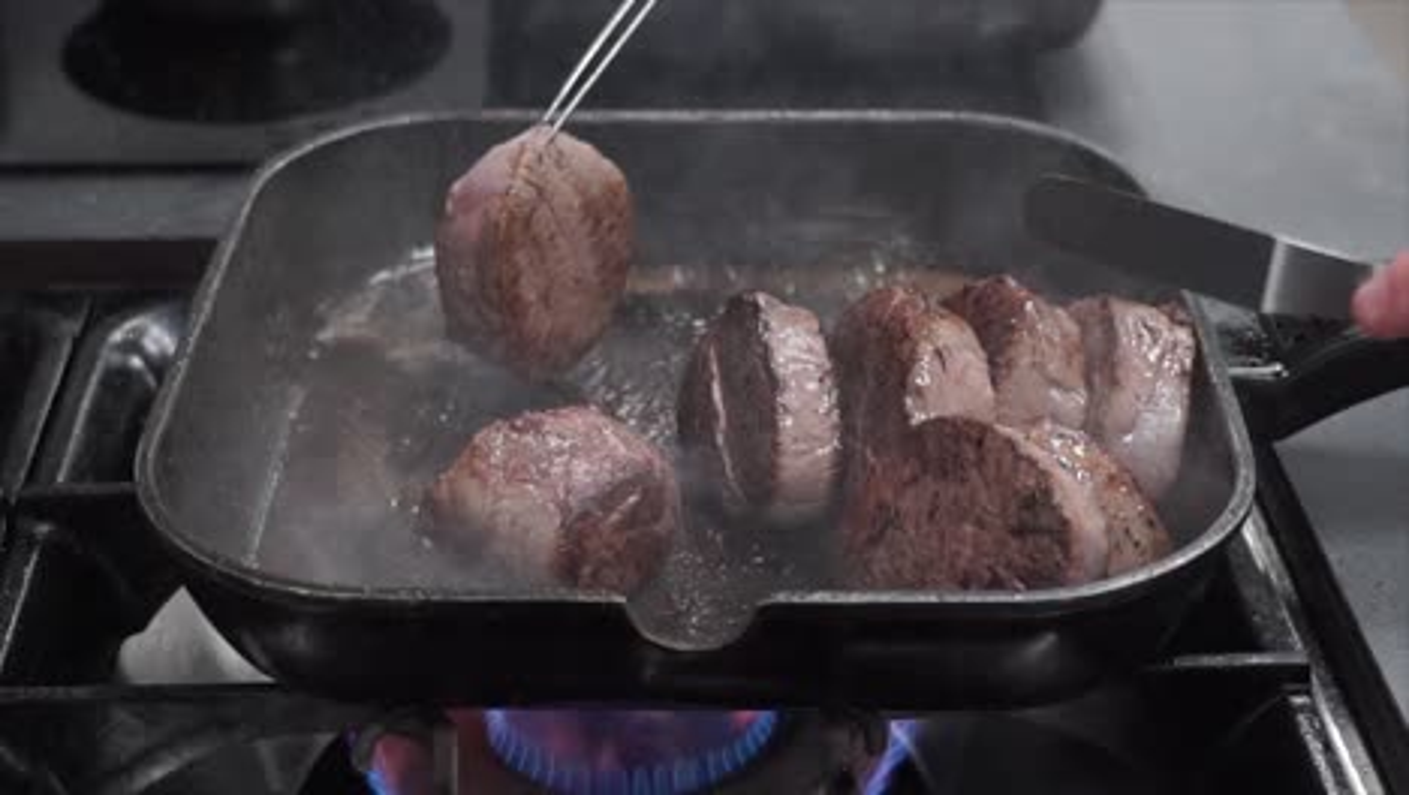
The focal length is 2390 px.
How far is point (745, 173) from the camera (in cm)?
80.9
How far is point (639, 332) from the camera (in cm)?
80.1
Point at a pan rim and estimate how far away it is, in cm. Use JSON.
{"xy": [579, 597], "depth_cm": 59.4}
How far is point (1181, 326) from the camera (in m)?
0.704
